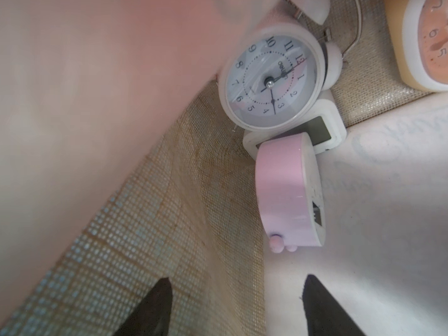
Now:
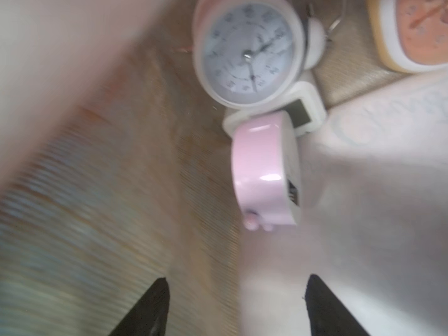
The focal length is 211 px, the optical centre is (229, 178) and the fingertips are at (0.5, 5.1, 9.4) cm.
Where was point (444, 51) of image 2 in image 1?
out of view
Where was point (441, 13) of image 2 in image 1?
out of view
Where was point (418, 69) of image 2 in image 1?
[441, 89]
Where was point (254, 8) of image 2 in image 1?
[277, 39]
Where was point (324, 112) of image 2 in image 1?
[344, 130]
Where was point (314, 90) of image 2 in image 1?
[334, 109]
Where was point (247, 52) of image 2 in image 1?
[268, 79]
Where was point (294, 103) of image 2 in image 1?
[315, 121]
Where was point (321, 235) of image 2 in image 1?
[346, 255]
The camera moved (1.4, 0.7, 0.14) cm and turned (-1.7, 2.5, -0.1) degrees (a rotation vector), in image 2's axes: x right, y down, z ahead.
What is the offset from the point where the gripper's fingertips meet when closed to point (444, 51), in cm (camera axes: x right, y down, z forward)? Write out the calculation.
Same point in image 1: out of view, so can't triangulate
Estimated depth ≈ 13.0 cm
Right of the camera ≈ 13.3 cm
Down from the camera ≈ -7.3 cm
Offset = (right, down, depth) - fingertips = (13.3, -7.3, 13.0) - (0.5, 5.1, 9.4) = (12.8, -12.4, 3.6) cm
Would the fingertips close on that exact spot? no
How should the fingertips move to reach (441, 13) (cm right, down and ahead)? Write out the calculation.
Same point in image 1: out of view, so can't triangulate
Estimated depth ≈ 11.9 cm
Right of the camera ≈ 12.0 cm
Down from the camera ≈ -8.7 cm
Offset = (right, down, depth) - fingertips = (12.0, -8.7, 11.9) - (0.5, 5.1, 9.4) = (11.5, -13.8, 2.5) cm
Would the fingertips close on that exact spot? no
